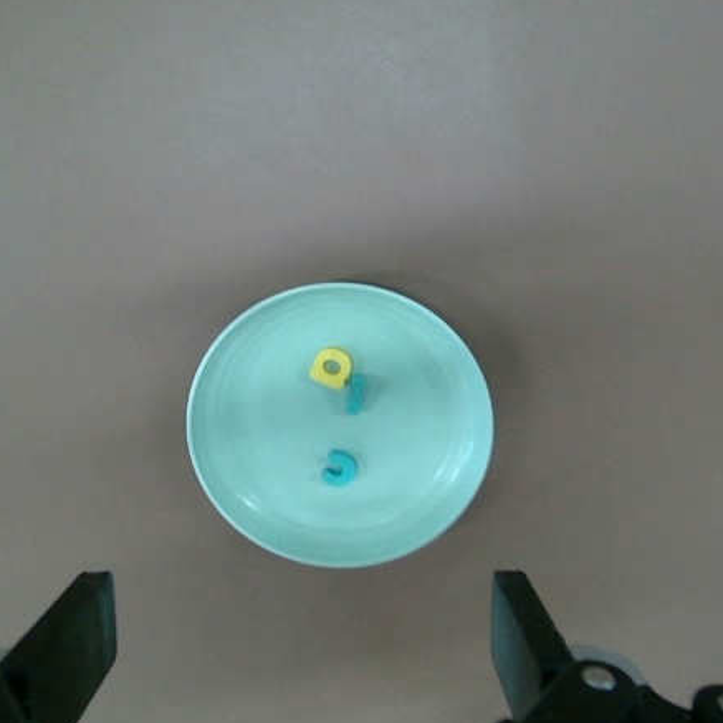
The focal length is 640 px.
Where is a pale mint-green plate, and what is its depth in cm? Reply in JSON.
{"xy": [265, 426], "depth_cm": 43.0}
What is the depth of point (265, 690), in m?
0.494
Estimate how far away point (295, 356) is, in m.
0.416
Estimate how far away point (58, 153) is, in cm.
39.0
